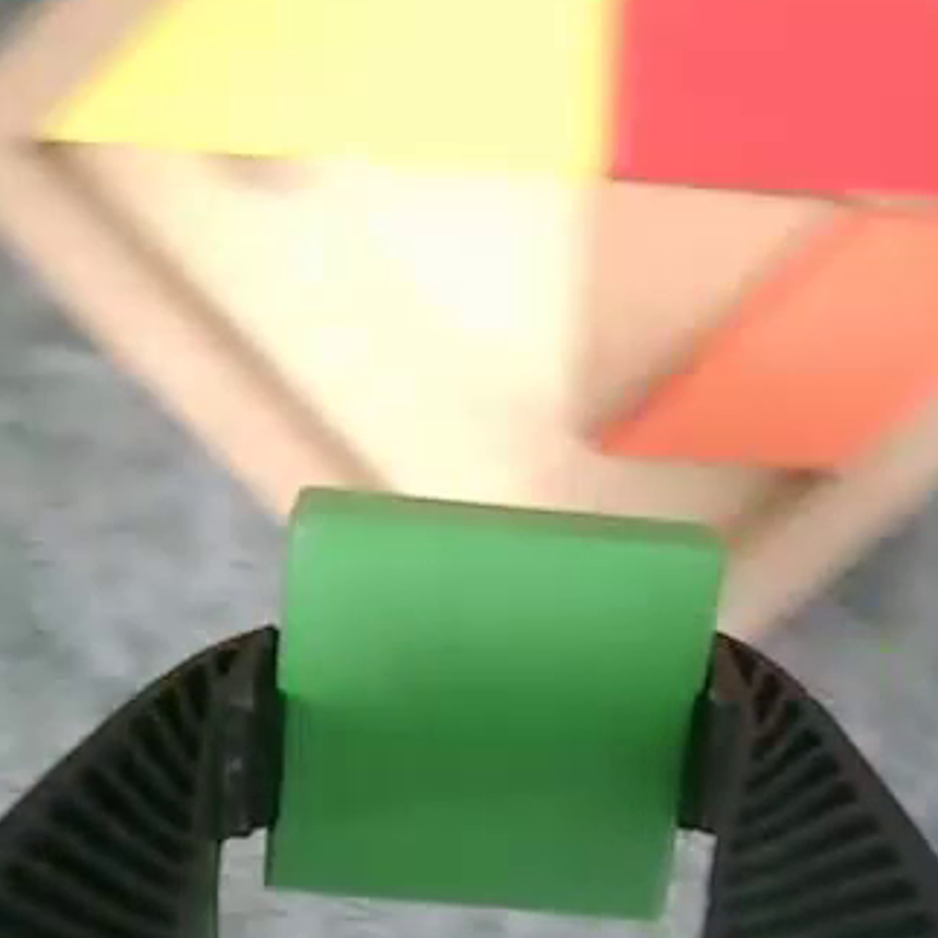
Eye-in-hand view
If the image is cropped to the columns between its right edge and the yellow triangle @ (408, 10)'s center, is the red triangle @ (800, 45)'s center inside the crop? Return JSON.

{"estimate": "yes"}

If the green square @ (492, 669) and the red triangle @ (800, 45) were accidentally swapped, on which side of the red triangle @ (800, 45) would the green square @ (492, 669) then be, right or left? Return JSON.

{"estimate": "right"}

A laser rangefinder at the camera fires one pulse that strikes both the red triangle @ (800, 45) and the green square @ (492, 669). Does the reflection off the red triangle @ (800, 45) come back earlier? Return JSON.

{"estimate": "no"}

